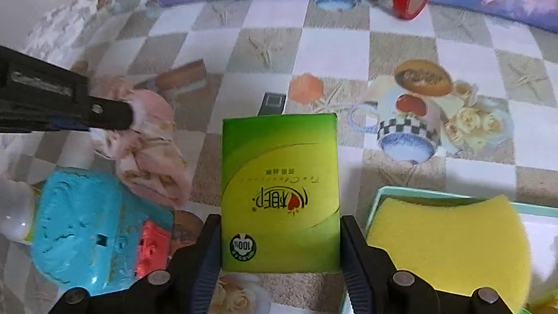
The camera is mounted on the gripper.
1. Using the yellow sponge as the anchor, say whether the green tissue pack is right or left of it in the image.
Left
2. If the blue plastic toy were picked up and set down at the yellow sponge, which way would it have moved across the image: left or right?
Right
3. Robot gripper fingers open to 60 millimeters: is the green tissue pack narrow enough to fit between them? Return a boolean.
True
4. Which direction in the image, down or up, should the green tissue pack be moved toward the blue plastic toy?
Down
